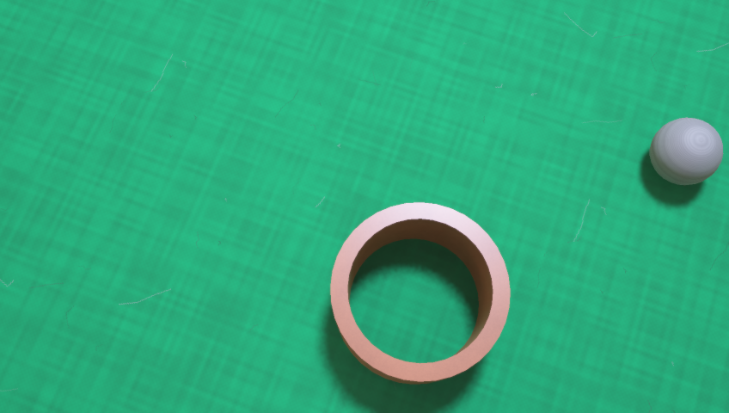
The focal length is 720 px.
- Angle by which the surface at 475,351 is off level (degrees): 0
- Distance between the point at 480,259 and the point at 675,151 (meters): 0.131
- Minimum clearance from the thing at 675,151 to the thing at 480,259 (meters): 0.116
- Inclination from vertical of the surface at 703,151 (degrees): 69
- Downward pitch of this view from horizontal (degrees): 74
